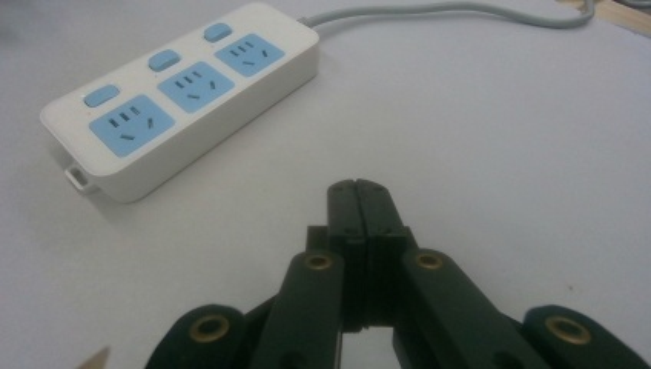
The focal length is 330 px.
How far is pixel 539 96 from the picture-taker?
250 millimetres

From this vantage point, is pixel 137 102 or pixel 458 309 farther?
pixel 137 102

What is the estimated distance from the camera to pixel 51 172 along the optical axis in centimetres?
19.3

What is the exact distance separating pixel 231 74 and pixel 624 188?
256 millimetres

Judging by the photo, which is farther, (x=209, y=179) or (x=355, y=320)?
(x=209, y=179)

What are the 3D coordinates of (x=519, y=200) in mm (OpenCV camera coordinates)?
(118, 9, 200)

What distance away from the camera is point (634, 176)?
0.21 m

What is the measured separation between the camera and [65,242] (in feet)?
0.56

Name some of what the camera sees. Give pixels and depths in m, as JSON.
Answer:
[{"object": "strip", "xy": [180, 96], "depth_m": 0.191}]

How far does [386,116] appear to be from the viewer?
23.1 cm

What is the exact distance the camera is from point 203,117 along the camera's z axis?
18.5 centimetres

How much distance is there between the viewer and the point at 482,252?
0.595 ft

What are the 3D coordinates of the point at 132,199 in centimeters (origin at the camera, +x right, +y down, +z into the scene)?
(-10.5, 0.7, 18.1)

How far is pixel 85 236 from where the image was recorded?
0.17 m

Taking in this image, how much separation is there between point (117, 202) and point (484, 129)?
0.771ft

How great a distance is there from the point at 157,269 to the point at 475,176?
7.46 inches

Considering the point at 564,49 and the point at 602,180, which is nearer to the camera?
the point at 602,180

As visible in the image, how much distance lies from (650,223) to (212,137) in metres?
0.27
